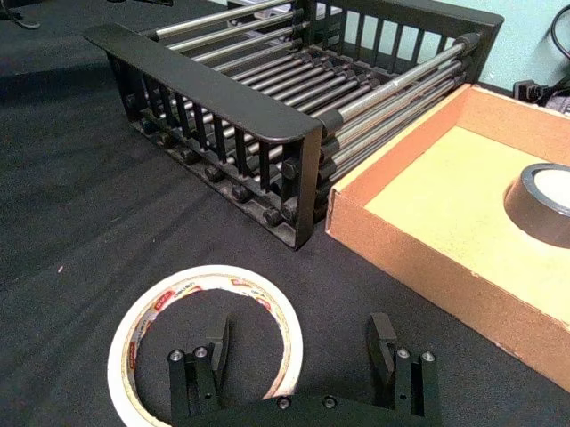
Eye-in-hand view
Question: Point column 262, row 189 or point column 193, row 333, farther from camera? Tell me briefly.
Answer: Point column 262, row 189, I'd say.

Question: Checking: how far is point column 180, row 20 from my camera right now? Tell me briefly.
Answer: Roughly 0.561 m.

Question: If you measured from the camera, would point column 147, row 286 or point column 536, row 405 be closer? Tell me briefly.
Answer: It's point column 536, row 405.

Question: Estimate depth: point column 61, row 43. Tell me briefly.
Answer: 0.485 m or so.

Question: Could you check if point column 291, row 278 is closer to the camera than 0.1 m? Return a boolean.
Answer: false

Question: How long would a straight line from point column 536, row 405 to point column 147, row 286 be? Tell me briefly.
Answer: Estimated: 0.206 m.

